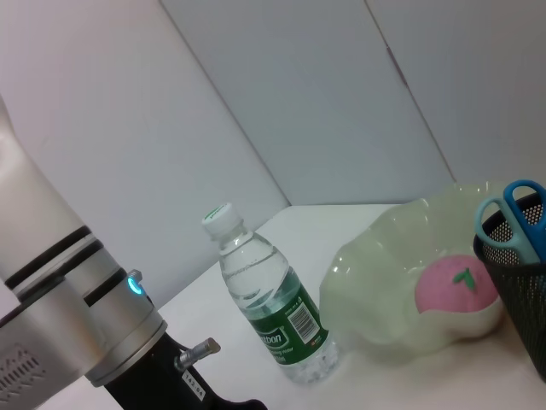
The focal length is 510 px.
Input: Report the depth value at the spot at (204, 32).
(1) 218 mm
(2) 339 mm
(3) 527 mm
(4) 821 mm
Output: 4
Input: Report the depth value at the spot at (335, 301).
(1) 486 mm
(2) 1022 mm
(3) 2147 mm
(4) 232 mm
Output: 1
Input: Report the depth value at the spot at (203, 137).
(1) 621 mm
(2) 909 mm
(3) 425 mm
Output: 2
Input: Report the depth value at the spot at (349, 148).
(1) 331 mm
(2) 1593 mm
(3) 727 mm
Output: 3
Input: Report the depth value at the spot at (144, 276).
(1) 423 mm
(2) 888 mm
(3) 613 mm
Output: 2
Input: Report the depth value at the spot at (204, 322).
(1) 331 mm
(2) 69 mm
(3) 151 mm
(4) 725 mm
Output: 4
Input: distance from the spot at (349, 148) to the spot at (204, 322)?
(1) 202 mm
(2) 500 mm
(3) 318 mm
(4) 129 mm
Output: 3
